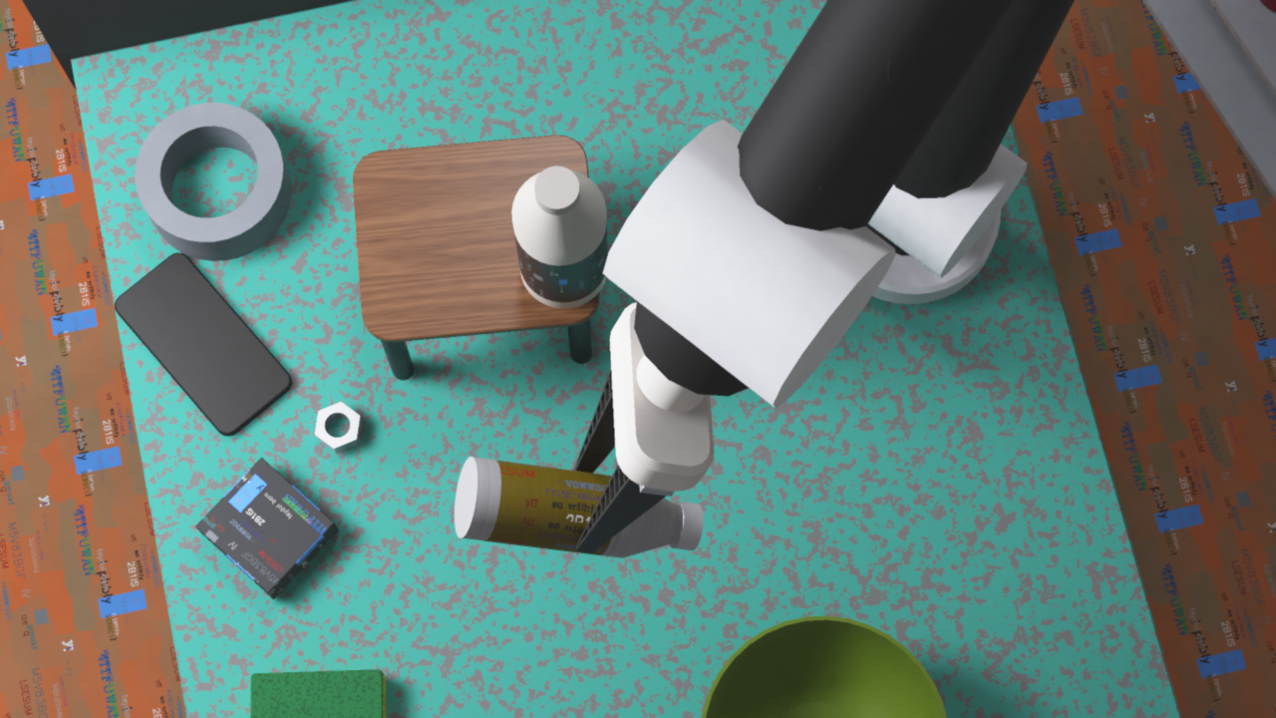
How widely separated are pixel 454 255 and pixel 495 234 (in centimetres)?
3.4

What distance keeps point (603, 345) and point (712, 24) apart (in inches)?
11.19

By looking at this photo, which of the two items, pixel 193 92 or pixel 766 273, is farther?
pixel 193 92

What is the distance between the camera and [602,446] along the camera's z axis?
1.498m

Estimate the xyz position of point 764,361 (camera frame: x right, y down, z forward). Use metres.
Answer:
(0.065, 0.001, 1.252)

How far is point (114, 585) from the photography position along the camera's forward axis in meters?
2.569

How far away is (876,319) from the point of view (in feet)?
6.231

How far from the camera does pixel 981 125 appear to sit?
1.663 metres

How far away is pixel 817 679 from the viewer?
5.951 feet

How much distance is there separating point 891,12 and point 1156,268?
1510 mm

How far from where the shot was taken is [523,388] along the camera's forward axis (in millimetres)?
1884

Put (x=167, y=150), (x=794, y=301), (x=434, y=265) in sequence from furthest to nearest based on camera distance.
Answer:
1. (x=167, y=150)
2. (x=434, y=265)
3. (x=794, y=301)

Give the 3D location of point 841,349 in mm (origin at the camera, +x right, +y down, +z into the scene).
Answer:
(159, -7, 1893)

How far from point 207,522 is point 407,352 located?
197 millimetres

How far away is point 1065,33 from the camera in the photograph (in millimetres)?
2739

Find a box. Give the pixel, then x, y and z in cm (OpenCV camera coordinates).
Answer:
[267,528], at (-27.9, 12.7, 182.5)

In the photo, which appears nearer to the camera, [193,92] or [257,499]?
[257,499]

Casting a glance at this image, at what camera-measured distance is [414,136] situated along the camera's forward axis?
6.366 feet
